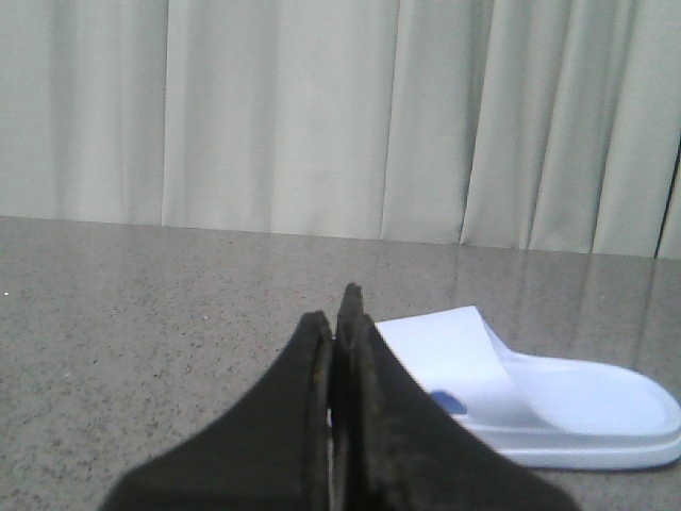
* **camera range to pixel (30, 42) (cm):** 69.6
* **camera range to pixel (446, 335) (cm):** 32.2
* **camera range to pixel (525, 449) (cm):** 28.9
* **camera range to pixel (32, 120) (cm):** 72.2
* **camera range to pixel (142, 180) (cm):** 74.6
* **camera range to pixel (504, 181) (cm):** 74.9
